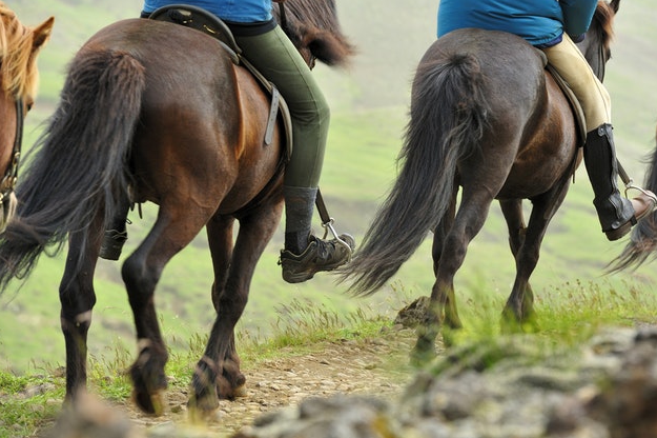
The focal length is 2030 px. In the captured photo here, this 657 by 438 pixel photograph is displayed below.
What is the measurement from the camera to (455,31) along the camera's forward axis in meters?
14.1

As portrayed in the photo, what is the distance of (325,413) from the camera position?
5.14 metres

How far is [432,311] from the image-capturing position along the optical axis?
43.0ft

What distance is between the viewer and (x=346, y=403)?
5187 mm

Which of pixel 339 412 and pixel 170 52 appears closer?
pixel 339 412

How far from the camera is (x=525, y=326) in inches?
321

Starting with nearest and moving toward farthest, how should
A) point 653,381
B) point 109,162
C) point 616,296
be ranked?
point 653,381
point 109,162
point 616,296

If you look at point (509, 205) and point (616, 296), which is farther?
point (616, 296)

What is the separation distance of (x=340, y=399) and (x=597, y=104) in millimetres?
9656

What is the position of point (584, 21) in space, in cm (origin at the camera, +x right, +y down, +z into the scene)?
(187, -144, 1479)

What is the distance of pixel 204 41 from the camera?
1041 centimetres

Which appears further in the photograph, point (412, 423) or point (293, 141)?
point (293, 141)

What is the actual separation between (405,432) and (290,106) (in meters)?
6.93

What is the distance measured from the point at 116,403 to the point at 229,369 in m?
0.77

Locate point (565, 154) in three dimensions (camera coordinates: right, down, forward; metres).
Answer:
(1.71, -0.47, 14.64)

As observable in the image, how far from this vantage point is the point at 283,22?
12807mm

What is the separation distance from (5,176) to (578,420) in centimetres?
493

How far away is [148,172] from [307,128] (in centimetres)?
228

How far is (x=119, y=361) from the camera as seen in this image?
15214 millimetres

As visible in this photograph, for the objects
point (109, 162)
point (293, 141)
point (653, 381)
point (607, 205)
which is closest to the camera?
point (653, 381)

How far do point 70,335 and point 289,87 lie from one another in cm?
209

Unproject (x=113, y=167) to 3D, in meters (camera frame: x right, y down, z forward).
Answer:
(-1.00, -0.24, 9.38)

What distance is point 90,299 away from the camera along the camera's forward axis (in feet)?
34.3
